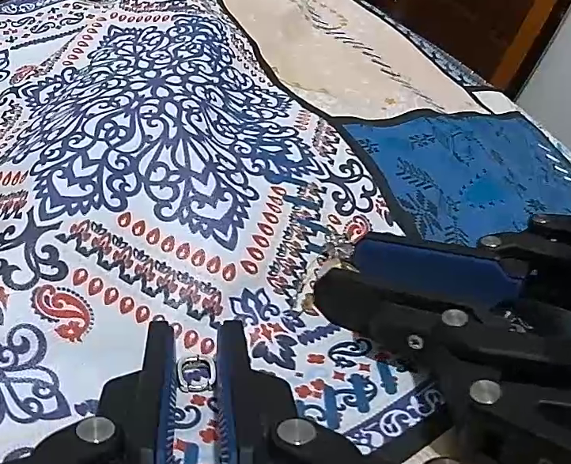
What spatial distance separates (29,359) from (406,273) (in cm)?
11.7

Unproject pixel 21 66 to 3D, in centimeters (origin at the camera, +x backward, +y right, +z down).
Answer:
(-22.1, -13.8, -9.0)

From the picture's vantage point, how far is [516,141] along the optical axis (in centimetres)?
29.3

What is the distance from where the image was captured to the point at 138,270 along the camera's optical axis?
135 mm

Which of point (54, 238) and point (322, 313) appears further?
point (322, 313)

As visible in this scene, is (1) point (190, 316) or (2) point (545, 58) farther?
(2) point (545, 58)

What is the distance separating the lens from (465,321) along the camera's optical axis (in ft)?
0.385

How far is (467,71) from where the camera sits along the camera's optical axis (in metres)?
0.373

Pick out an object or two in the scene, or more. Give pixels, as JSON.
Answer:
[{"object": "small silver ring", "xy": [195, 375]}]

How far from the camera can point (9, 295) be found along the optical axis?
11.4cm

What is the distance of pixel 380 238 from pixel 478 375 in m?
0.068

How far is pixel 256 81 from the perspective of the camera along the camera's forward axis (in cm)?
23.0

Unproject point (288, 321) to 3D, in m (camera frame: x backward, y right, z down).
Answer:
(-0.143, 0.001, 0.026)

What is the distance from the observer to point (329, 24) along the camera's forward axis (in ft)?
1.148

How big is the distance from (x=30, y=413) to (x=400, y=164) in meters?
0.175

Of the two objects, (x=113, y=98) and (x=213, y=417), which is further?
(x=113, y=98)

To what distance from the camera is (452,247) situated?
152 millimetres
